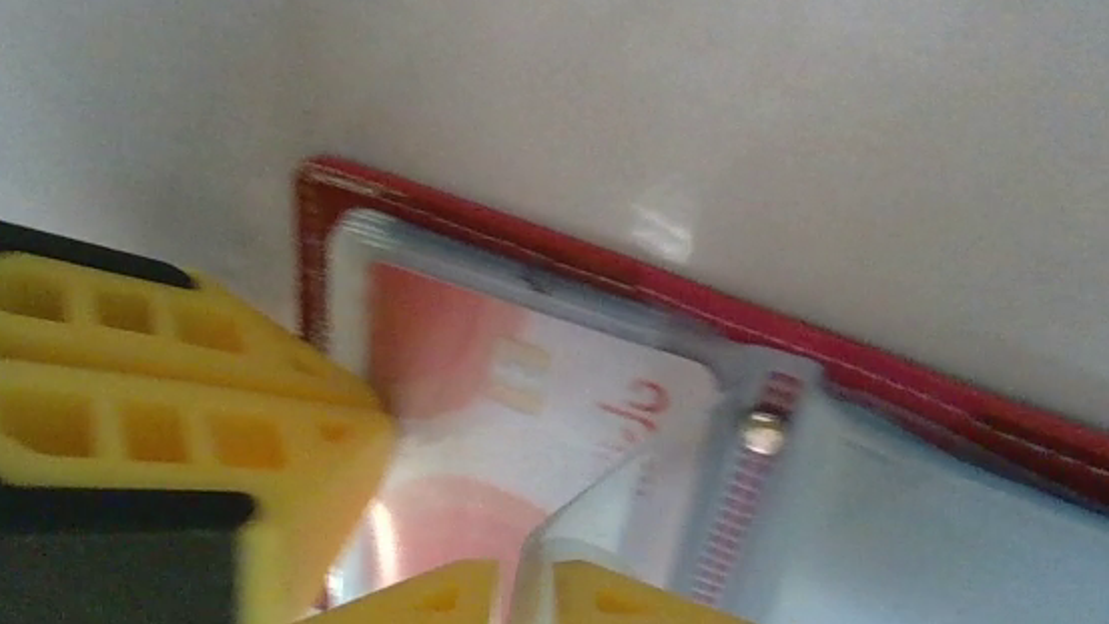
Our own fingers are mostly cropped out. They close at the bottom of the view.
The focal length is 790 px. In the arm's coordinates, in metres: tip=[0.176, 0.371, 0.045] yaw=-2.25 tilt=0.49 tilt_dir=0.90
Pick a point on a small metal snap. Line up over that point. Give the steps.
Small metal snap: at (763, 426)
Going straight down, the gripper lands at: (604, 485)
Error right in the picture ~ 0.019 m
Error up in the picture ~ 0.014 m
Picture right, in the arm's axes = (cos(yaw), sin(yaw)) = (cos(-2.25), sin(-2.25)) = (-0.628, -0.778)
Picture up, in the arm's axes = (-sin(yaw), cos(yaw)) = (0.778, -0.628)
Move = error right * picture right + error up * picture up = 0.019 * (-0.628, -0.778) + 0.014 * (0.778, -0.628) = (-0.001, -0.024) m
New position = tip + move = (0.176, 0.371) + (-0.001, -0.024) = (0.175, 0.347) m
Length of the move = sqrt((-0.001)**2 + (-0.024)**2) = 0.024 m
Lined up already (within 0.02 m)? 0.024 >= 0.02, so no
